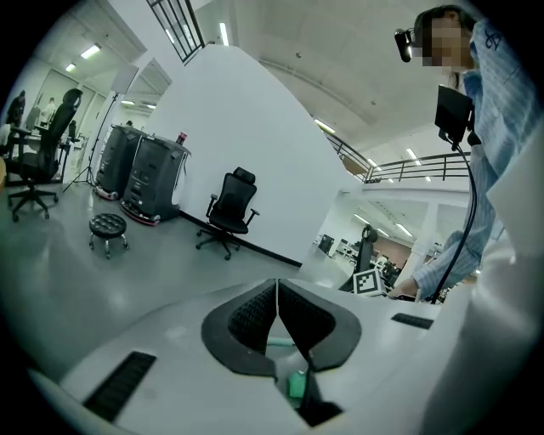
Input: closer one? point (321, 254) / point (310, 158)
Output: Of point (321, 254) and point (310, 158), the lower depth value goes to point (310, 158).
